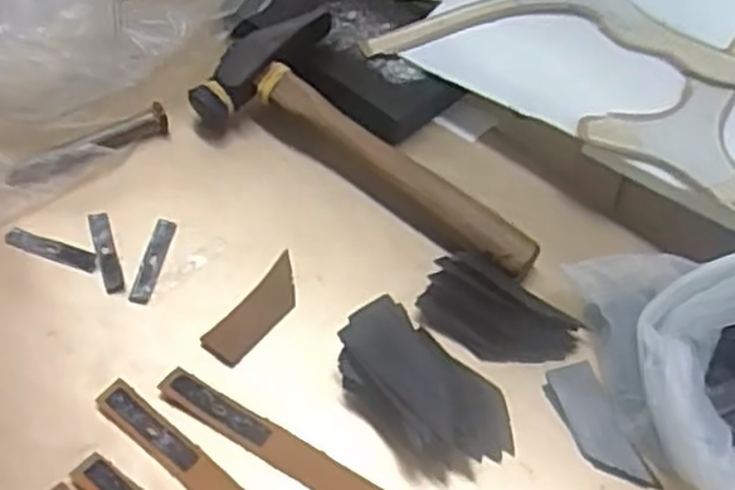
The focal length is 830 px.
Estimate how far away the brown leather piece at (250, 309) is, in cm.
41.3
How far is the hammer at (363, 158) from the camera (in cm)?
46.7
